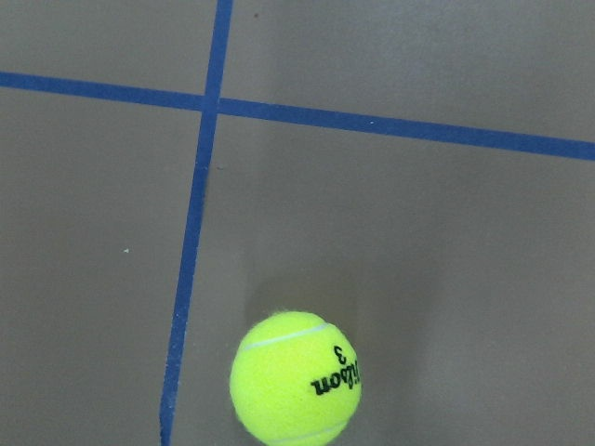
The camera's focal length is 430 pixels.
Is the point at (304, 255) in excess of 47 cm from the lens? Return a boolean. False
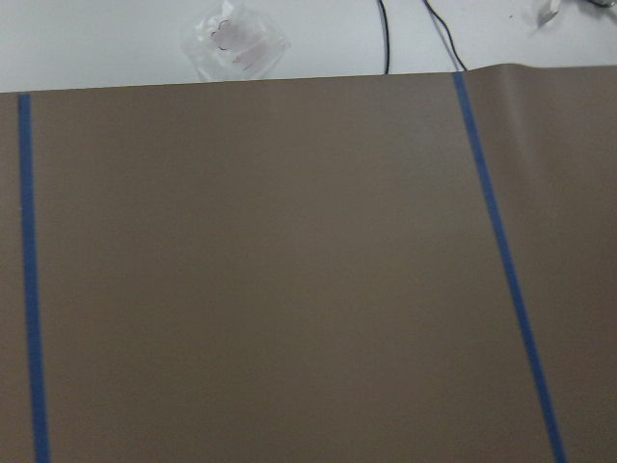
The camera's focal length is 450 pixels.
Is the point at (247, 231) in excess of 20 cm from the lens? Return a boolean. True
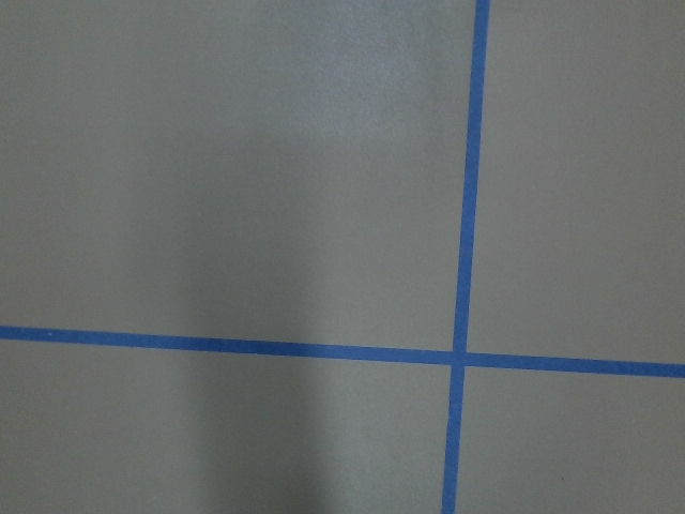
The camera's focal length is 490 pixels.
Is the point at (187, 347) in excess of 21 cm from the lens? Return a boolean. True
